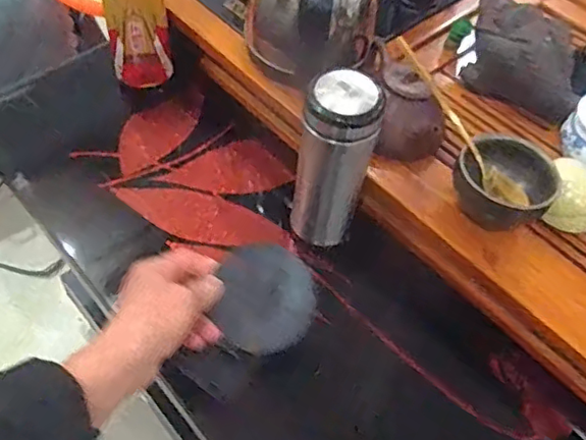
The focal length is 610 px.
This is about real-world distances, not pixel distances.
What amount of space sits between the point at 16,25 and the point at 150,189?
0.507 m

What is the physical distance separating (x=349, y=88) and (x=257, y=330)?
0.209 m

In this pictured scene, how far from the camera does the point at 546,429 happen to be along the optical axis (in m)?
0.513

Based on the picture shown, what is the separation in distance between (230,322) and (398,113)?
0.239 metres

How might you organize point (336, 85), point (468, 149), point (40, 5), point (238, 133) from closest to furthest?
point (336, 85), point (468, 149), point (238, 133), point (40, 5)

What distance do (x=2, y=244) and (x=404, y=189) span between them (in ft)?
2.647

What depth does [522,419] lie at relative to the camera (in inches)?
20.63

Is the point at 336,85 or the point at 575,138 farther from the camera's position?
the point at 575,138

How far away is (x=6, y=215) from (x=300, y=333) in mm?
887

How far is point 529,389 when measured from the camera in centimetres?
52.9

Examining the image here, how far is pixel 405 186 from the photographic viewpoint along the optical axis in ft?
1.821

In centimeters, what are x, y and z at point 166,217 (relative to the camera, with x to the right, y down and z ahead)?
(-12.4, -0.3, 59.5)

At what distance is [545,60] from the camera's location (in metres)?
0.587

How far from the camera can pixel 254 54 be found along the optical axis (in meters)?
0.624

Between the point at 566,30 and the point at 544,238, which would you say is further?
the point at 566,30

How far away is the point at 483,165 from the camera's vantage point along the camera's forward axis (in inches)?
20.40

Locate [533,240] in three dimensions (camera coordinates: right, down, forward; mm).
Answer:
(209, 18, 533)

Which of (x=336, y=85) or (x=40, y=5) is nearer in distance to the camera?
(x=336, y=85)

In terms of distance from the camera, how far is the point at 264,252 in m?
0.524

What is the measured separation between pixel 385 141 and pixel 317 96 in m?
0.117

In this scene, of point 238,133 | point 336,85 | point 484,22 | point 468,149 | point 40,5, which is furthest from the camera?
point 40,5

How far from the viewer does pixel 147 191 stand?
24.29 inches

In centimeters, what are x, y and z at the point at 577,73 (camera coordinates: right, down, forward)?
(29.5, -15.2, 63.8)
